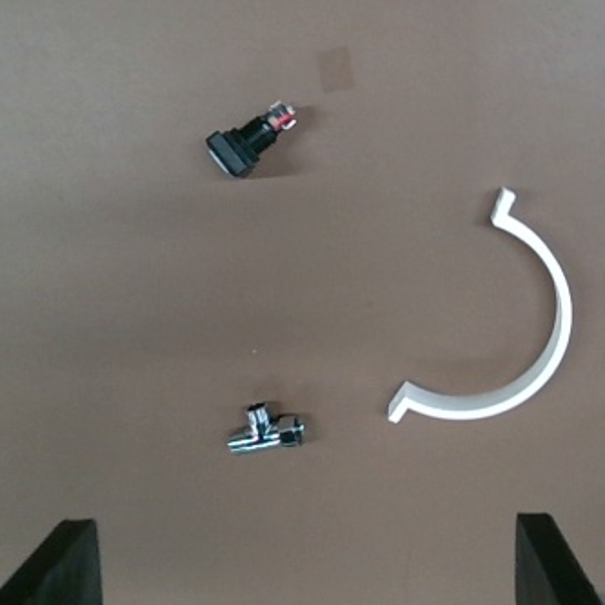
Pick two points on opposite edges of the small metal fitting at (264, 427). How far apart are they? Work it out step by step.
True size ≈ 3.7 cm
Endpoints: (261, 403), (268, 448)
Size in the image = √((268 - 261)² + (448 - 403)²) = 46 px
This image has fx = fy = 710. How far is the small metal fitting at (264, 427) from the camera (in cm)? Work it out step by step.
Depth = focal length × true size / size in the image = 710 × 3.7 / 46 = 57.1 cm
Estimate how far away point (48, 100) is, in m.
0.527
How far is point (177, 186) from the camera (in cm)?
53.2
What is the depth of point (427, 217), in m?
0.518
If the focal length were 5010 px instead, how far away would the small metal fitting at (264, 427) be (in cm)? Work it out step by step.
Depth = focal length × true size / size in the image = 5010 × 3.7 / 46 = 403.0 cm
